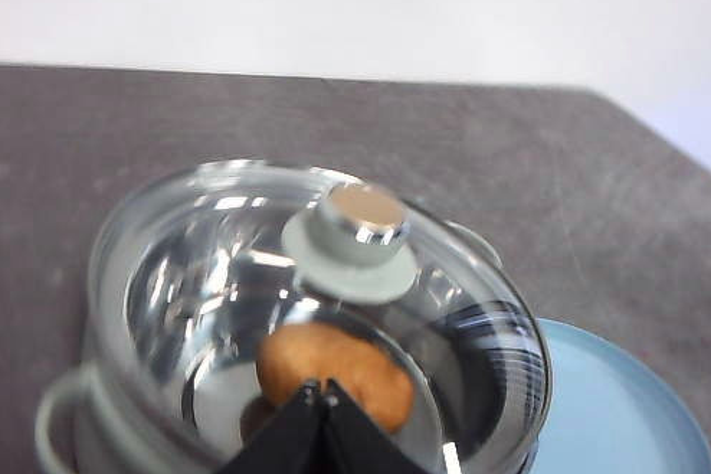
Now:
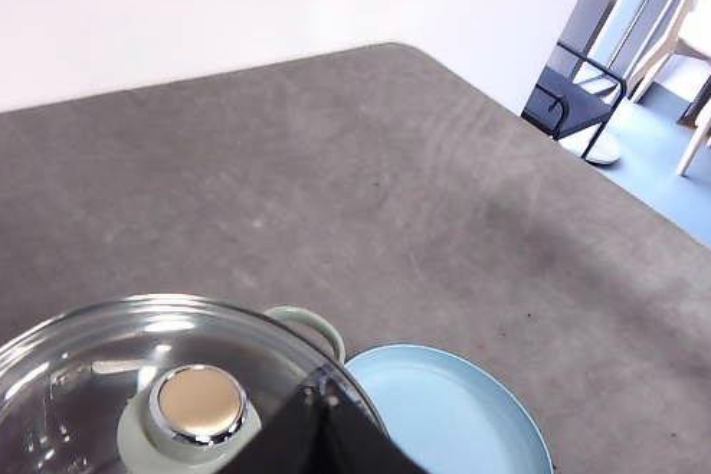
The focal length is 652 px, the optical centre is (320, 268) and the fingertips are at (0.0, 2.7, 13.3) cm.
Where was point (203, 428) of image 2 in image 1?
[368, 223]
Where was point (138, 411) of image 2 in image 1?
[305, 220]
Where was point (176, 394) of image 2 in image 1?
[346, 198]
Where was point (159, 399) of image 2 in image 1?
[329, 196]
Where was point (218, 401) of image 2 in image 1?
[384, 211]
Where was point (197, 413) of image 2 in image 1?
[363, 214]
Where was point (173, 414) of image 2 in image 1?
[342, 206]
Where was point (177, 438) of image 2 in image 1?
[343, 229]
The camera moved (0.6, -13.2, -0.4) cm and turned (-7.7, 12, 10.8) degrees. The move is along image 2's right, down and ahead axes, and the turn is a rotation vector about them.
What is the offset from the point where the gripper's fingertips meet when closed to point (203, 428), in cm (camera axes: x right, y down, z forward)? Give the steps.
In image 1: (368, 223)
Lens distortion: small
Without the rotation = (368, 223) rotated by (7.7, -12, -10.8) degrees = (213, 138)
Parallax in y = 138 − 428 = -290 px
Pixels from centre = 138 − 268 = -130 px
Depth = (focal length × move down − pixels from centre × move ahead) / parallax = (652 × (-13.2) − (-130) × (-0.4)) / (-290) = (-8606.4 − 52) / (-290) = -8658.4 / (-290) = 29.9 cm
Right of the camera = (x − centre x) × depth / focal length = (203 − 320) × 29.9 / 652 = -5.4 cm
Down from the camera = (y − centre y) × depth / focal length = (428 − 268) × 29.9 / 652 = 7.3 cm
Offset = (right, down, depth) − fingertips = (-5.4, 7.3, 29.9) − (0.0, 2.7, 13.3) = (-5.4, 4.6, 16.6) cm
Between the fingers? no
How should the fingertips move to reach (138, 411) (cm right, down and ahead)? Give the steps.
In image 1: (305, 220)
Lens distortion: small
Without the rotation = (305, 220) rotated by (7.7, -12, -10.8) degrees = (147, 145)
Parallax in y = 145 − 411 = -266 px
Pixels from centre = 145 − 268 = -123 px
Depth = (focal length × move down − pixels from centre × move ahead) / parallax = (652 × (-13.2) − (-123) × (-0.4)) / (-266) = (-8606.4 − 49.2) / (-266) = -8655.6 / (-266) = 32.5 cm
Right of the camera = (x − centre x) × depth / focal length = (138 − 320) × 32.5 / 652 = -9.1 cm
Down from the camera = (y − centre y) × depth / focal length = (411 − 268) × 32.5 / 652 = 7.1 cm
Offset = (right, down, depth) − fingertips = (-9.1, 7.1, 32.5) − (0.0, 2.7, 13.3) = (-9.1, 4.4, 19.2) cm
Between the fingers? no
